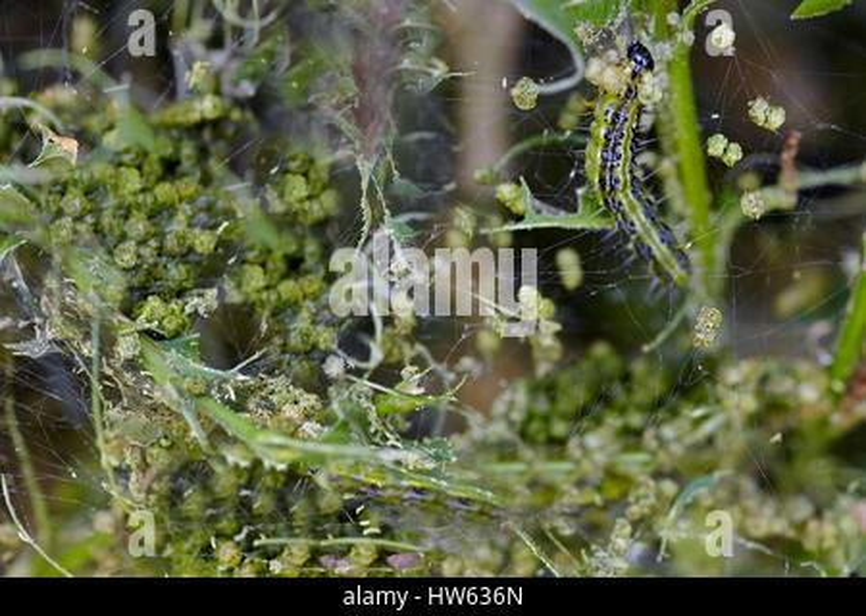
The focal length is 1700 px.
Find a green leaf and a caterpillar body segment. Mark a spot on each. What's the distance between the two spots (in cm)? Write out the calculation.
Green leaf: pixel (559, 220), depth ≈ 19.9 cm
Caterpillar body segment: pixel (626, 174), depth ≈ 19.9 cm
Offset across the image ≈ 1.0 cm
Depth offset = 19.9 - 19.9 = 0.0 cm
Distance = √(offset across the image² + depth offset²) = √(1.0² + 0.0²) = 1.0 cm
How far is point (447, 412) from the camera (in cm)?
20.9
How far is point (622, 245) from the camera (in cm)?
20.5
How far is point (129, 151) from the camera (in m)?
0.203
